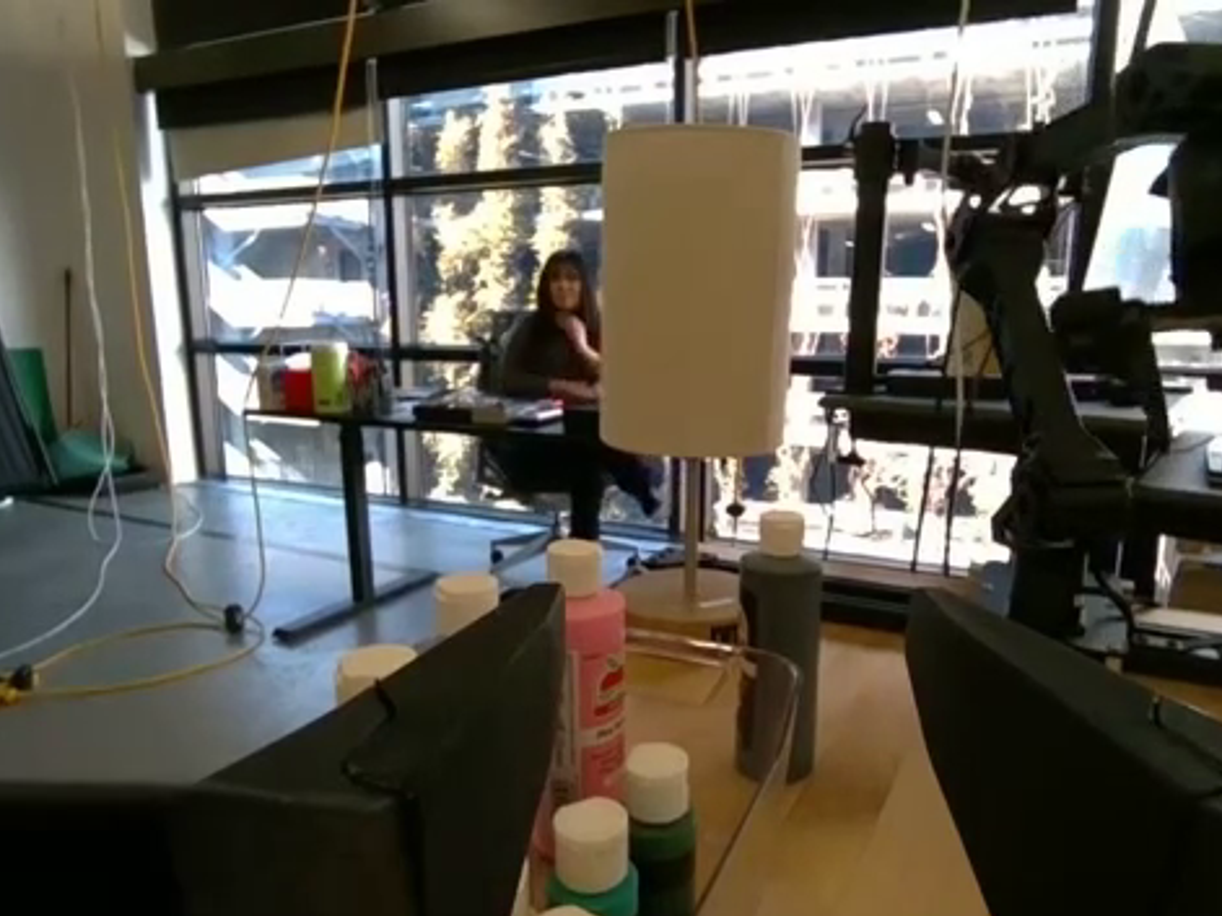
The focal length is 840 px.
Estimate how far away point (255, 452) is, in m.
4.476
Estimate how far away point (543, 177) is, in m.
3.620
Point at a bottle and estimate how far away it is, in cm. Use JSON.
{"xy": [779, 572], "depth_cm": 48.4}
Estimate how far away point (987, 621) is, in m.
0.093
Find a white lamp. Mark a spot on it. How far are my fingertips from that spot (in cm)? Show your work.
Where the fingertips would meet: at (734, 622), depth ≈ 11.0 cm
White lamp: at (696, 180), depth ≈ 60.7 cm
Forward = object depth − fingertip depth = 60.7 − 11.0 = 49.7 cm
Right of the fingertips ≈ 1.9 cm
Down from the fingertips ≈ -23.3 cm
Total distance = √(forward² + right² + down²) = √(49.7² + 1.9² + (-23.3)²) = 54.9 cm
